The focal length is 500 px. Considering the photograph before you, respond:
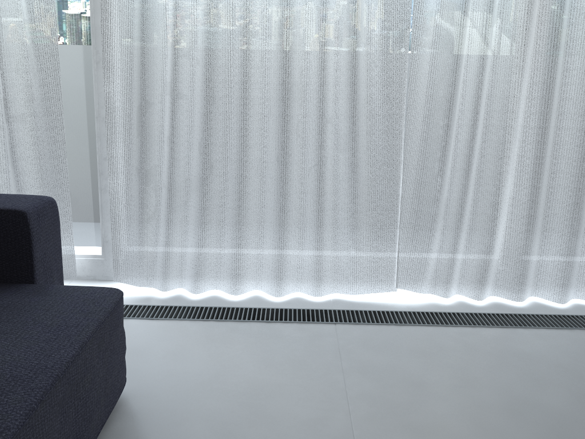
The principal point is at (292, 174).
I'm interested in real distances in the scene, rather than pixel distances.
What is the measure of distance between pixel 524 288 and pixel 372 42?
112 centimetres

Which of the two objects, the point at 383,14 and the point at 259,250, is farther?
the point at 259,250

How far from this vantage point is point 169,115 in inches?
73.6

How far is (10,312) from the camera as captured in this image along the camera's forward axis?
3.80 ft

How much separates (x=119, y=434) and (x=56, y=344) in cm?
33

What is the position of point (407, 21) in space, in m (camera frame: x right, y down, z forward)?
(0.41, -0.55, 1.81)

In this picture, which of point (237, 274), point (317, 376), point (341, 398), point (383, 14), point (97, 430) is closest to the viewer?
point (97, 430)

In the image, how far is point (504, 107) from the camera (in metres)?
1.85

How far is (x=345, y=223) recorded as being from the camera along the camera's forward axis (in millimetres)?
1947

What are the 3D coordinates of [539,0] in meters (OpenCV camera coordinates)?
(0.89, -0.62, 1.81)

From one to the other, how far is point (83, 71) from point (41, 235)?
852 mm

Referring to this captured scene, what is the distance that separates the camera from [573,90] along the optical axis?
1868 millimetres

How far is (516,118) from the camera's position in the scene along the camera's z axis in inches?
72.6

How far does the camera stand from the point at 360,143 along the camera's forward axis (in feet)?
6.14

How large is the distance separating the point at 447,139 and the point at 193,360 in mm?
1155

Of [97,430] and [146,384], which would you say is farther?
[146,384]

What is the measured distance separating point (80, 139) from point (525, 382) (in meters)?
1.81

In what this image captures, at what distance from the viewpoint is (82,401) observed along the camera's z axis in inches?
42.0

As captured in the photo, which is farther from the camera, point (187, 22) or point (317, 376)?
point (187, 22)

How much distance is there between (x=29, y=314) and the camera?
3.80 feet

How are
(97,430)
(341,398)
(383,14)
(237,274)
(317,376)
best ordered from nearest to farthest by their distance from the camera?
(97,430) → (341,398) → (317,376) → (383,14) → (237,274)

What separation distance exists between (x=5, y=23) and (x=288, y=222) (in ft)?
4.16

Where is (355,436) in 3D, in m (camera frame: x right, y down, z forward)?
(0.15, 0.64, 1.23)
